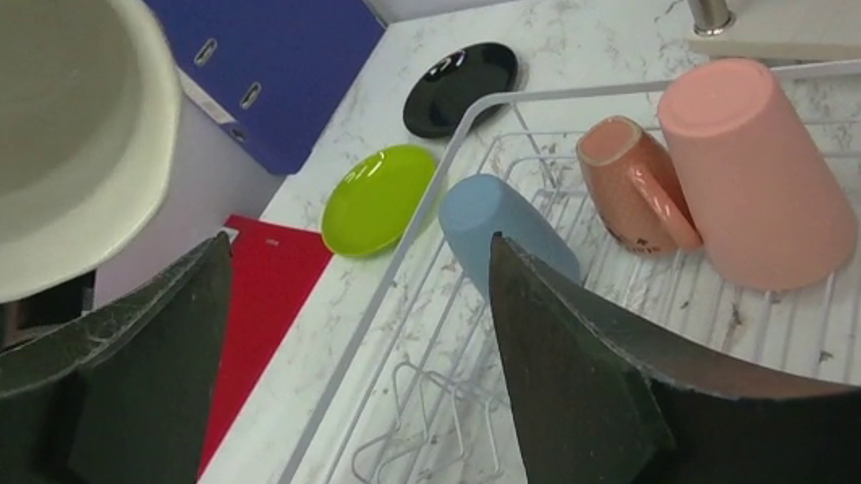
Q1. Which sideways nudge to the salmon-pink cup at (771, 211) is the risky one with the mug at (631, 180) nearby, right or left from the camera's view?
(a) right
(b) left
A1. b

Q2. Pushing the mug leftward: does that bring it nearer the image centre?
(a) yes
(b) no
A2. a

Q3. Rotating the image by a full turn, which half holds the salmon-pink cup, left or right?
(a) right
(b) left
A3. a

